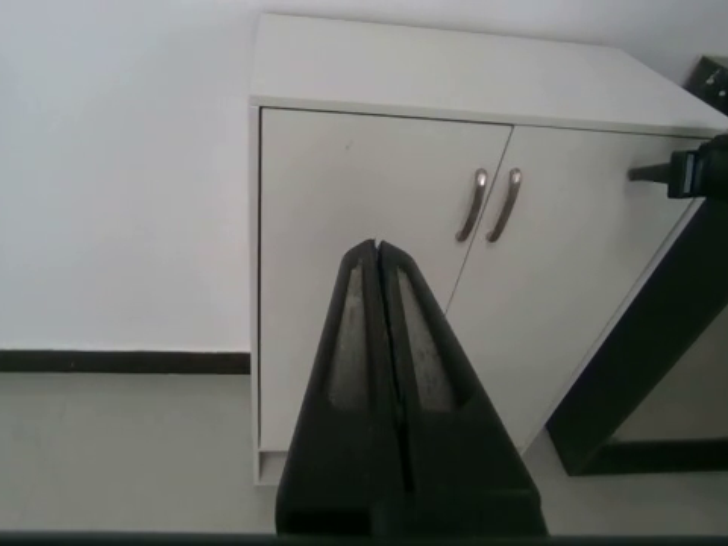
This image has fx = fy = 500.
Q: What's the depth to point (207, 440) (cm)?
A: 100.7
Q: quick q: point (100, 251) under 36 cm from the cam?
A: No
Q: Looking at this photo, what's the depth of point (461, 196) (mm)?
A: 546
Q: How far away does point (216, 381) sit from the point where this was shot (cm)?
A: 110.5
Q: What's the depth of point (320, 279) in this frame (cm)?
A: 59.2
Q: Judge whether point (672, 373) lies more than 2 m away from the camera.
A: No
